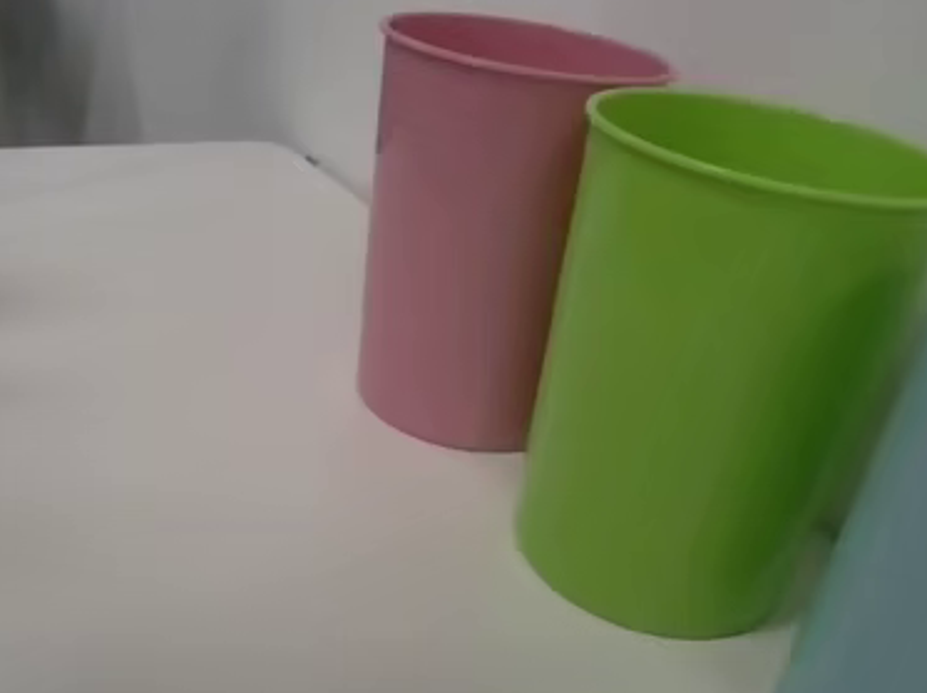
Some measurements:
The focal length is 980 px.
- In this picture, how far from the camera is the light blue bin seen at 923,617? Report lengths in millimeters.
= 306
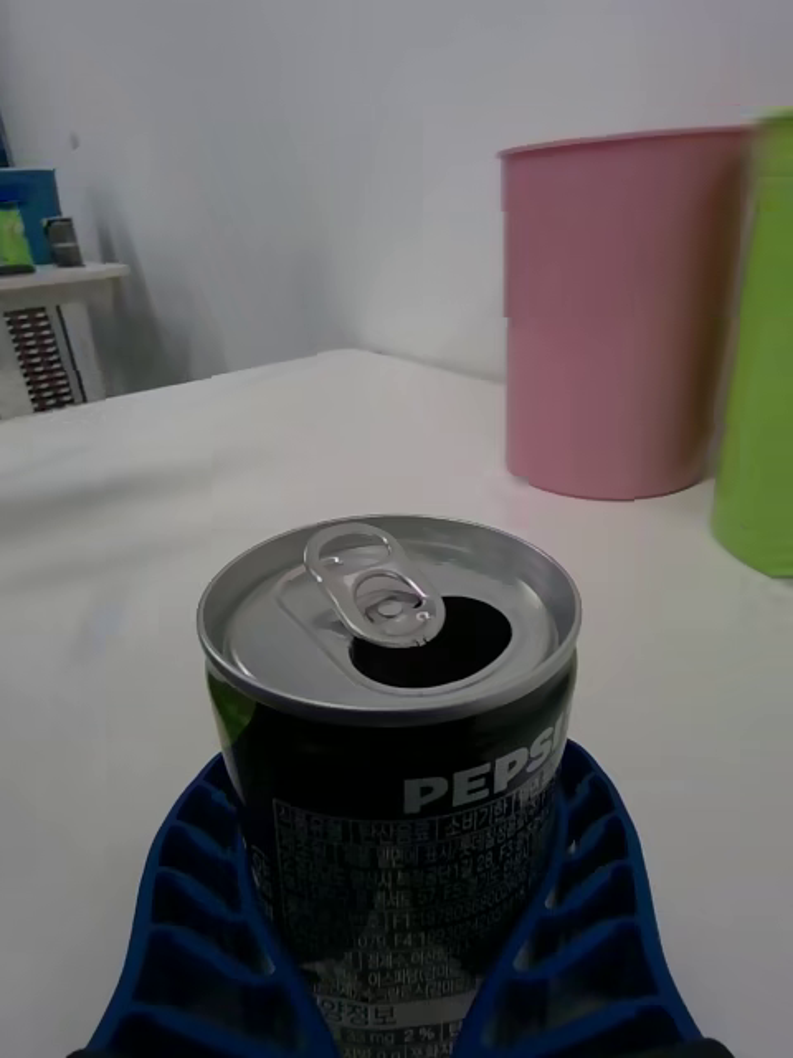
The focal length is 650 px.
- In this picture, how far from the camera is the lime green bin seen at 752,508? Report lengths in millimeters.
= 353
